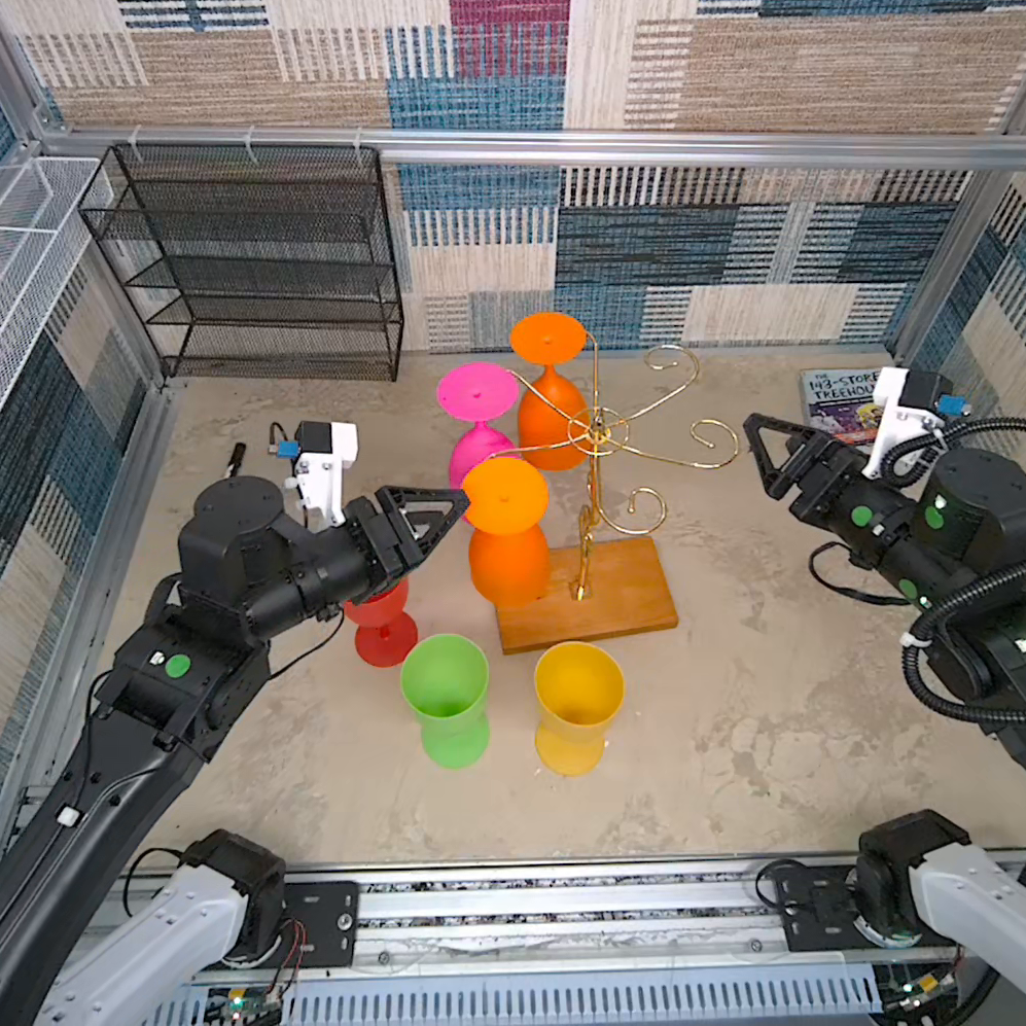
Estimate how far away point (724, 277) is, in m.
1.183
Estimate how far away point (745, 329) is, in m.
1.251
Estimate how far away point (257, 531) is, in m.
0.498
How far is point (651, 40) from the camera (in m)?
0.894
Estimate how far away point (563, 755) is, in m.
0.852
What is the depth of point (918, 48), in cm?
91.0
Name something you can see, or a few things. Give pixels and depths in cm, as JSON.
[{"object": "yellow plastic wine glass", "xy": [579, 685], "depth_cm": 79.2}, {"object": "green plastic wine glass", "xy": [446, 677], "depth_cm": 79.3}, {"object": "aluminium base rail", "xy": [663, 946], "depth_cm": 74.1}, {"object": "black wire shelf", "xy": [242, 262], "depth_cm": 112.5}]
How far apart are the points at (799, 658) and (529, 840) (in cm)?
37.6
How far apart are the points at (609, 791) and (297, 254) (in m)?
0.812
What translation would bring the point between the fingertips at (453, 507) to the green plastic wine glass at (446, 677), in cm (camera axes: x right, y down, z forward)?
-1.5, 18.5, 12.4
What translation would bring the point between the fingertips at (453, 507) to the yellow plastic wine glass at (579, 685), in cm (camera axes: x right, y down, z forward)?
12.1, 19.3, 12.3
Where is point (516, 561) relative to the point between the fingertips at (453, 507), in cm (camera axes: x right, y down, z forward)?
5.5, 5.8, 7.1
